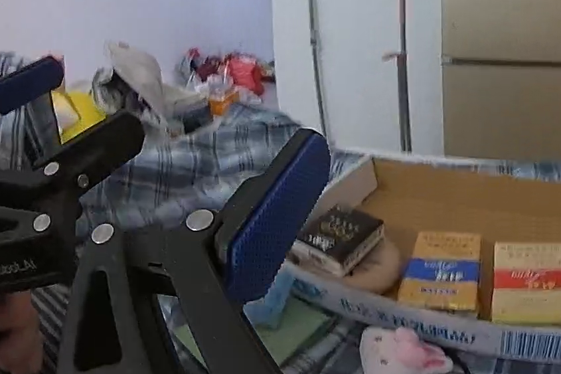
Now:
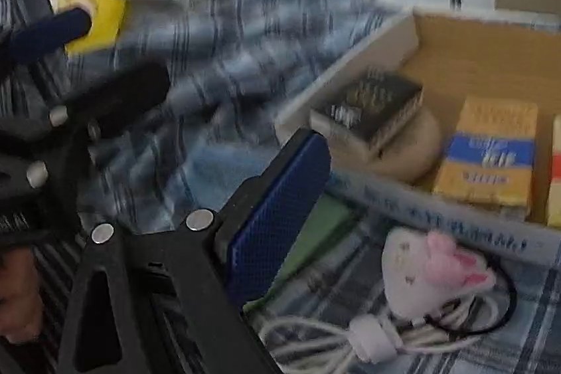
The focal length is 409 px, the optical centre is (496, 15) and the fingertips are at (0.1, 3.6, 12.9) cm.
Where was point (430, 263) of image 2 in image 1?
[399, 349]
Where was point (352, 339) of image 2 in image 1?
out of view
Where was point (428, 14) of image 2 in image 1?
[384, 160]
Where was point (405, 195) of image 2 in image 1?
[375, 302]
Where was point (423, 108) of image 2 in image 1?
[384, 238]
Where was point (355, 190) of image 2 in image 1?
[332, 300]
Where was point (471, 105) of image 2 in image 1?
[424, 235]
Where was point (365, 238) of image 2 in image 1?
[342, 338]
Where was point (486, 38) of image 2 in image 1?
[435, 180]
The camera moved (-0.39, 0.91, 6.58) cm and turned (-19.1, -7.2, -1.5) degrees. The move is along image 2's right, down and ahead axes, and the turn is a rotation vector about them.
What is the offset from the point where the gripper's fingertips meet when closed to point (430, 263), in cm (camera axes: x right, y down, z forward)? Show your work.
In image 1: (399, 349)
Lens distortion: too large to triangulate
Depth ≈ 15.4 cm
Right of the camera ≈ -2.9 cm
Down from the camera ≈ 10.9 cm
From the fingertips = (right, down, depth) - fingertips = (-2.9, 10.9, 15.4) - (0.1, 3.6, 12.9) = (-3.0, 7.3, 2.5) cm
Would the fingertips close on that exact spot? no
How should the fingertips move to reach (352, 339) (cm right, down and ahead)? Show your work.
In image 1: out of view, so can't triangulate
Depth ≈ 12.4 cm
Right of the camera ≈ -6.1 cm
Down from the camera ≈ 13.7 cm
From the fingertips = (right, down, depth) - fingertips = (-6.1, 13.7, 12.4) - (0.1, 3.6, 12.9) = (-6.2, 10.1, -0.5) cm
Would the fingertips close on that exact spot? no
